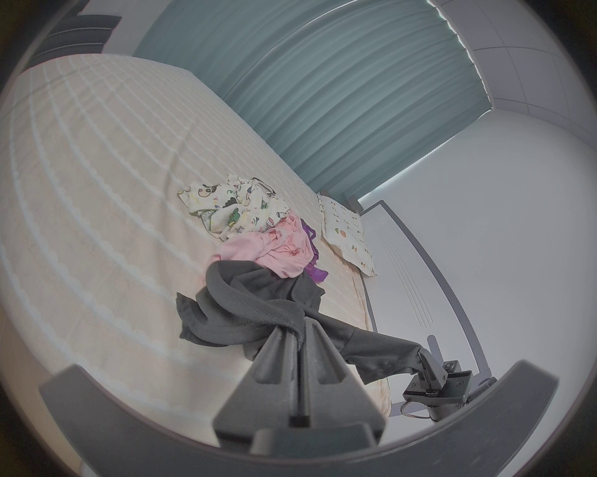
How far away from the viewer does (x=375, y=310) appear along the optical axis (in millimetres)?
800

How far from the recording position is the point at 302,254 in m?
0.464

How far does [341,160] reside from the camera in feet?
4.908

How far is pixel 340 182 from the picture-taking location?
1649 millimetres

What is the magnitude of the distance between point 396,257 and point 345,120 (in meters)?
1.269

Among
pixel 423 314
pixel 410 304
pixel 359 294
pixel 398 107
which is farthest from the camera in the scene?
pixel 398 107

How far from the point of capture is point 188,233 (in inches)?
11.30

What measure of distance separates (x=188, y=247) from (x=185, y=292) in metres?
0.088

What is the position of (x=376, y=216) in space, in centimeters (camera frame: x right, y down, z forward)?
(66.2, -19.0, 128.0)

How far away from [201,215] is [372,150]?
1669 millimetres

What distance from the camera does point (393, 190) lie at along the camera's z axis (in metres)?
1.379

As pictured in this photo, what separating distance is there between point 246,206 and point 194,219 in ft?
0.451

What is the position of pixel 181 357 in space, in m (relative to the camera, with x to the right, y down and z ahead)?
(-0.167, 0.170, 0.164)

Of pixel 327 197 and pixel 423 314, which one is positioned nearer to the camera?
pixel 423 314

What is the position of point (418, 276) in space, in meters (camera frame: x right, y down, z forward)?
(0.648, 0.207, 0.737)

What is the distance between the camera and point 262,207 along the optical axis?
441 mm

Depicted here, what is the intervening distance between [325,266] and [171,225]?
597 mm

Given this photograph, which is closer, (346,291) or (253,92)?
(346,291)

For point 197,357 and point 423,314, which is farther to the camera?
point 423,314

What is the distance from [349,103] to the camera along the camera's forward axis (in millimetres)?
1150

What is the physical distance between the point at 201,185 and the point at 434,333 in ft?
3.285

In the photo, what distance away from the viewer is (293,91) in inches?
44.15

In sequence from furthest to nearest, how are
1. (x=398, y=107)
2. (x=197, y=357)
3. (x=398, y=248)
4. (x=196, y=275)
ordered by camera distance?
(x=398, y=107), (x=398, y=248), (x=196, y=275), (x=197, y=357)
